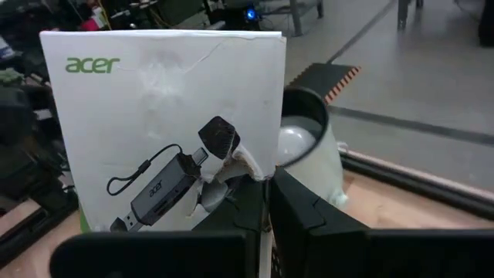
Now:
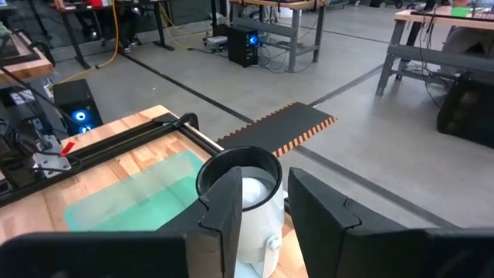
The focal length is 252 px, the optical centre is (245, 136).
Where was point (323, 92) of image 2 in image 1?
[339, 44]
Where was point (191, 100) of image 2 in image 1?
hidden
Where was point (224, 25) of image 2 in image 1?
[218, 10]
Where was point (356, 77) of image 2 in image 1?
[370, 19]
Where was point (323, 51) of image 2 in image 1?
[327, 2]
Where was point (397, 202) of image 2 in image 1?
[454, 136]
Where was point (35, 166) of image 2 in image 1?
[64, 186]
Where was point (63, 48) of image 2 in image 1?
hidden
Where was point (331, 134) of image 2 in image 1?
[358, 85]
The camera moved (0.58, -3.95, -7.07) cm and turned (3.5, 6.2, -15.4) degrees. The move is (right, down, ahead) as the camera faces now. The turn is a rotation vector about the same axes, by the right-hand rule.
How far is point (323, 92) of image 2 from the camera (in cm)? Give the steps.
Same point in image 1: (339, 44)
Lens distortion: small
With the camera's turn undone = (339, 44) rotated by (-3.5, -6.2, 15.4) degrees = (326, 87)
Disparity in y = 87 - 92 = -5 px, too small to triangulate
Depth by eye ~ 283.4 cm
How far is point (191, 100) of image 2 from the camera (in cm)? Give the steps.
Same point in image 1: hidden, so can't triangulate
Depth by eye ~ 273.5 cm
